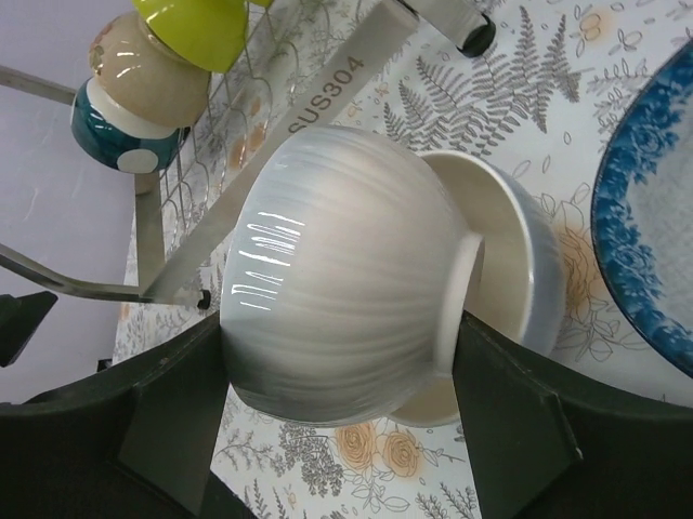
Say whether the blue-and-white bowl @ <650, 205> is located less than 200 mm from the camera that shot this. Yes.
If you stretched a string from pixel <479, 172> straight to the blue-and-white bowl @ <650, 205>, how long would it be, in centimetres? 6.3 cm.
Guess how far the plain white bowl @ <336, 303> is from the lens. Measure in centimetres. 11.7 cm.
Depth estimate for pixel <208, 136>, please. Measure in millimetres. 540 mm.
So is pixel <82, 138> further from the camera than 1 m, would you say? No.
